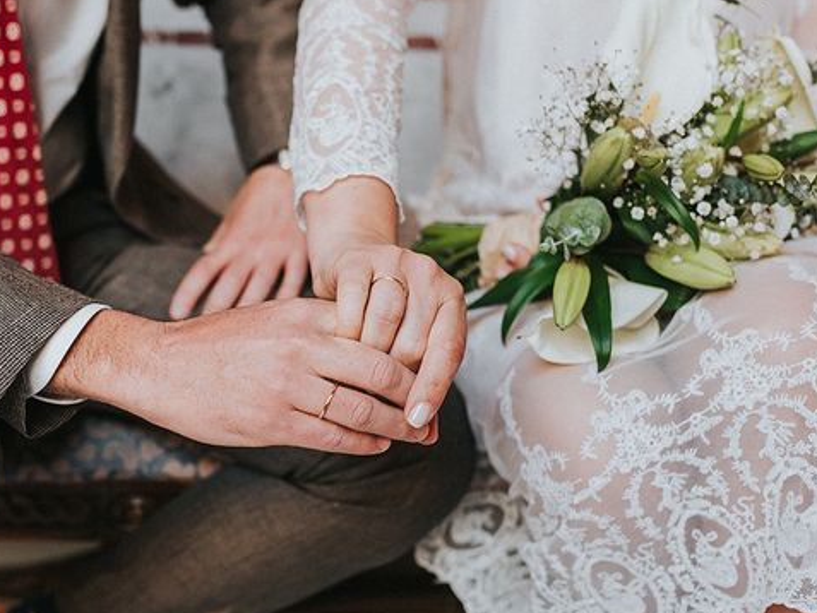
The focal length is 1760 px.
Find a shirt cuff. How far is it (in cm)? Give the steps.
Position in the image: (59, 353)
Edge pixels: (33, 396), (91, 303)
Apparent span = sqrt((91 - 33)^2 + (396 - 303)^2) = 110 px
Physical span ≈ 7.1 cm
Depth = focal length * physical span / apparent span = 1760 * 7.1 / 110 = 113.6 cm
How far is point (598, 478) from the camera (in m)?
1.161
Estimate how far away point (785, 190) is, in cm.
120.0
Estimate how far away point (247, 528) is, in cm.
130.9
